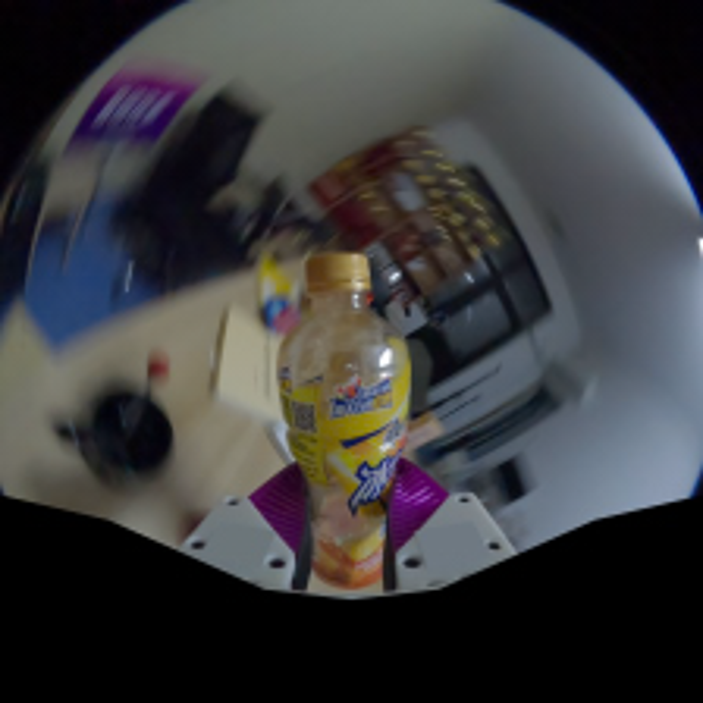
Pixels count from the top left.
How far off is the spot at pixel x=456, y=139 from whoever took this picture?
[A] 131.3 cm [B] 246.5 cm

B

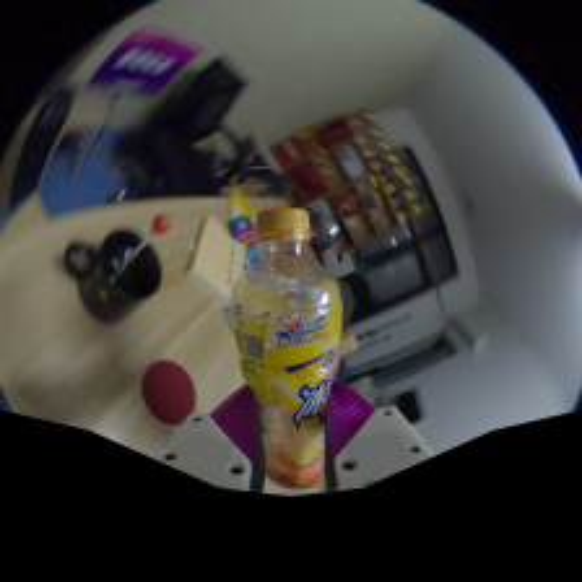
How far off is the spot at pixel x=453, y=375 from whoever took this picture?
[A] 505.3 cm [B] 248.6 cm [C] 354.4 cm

B

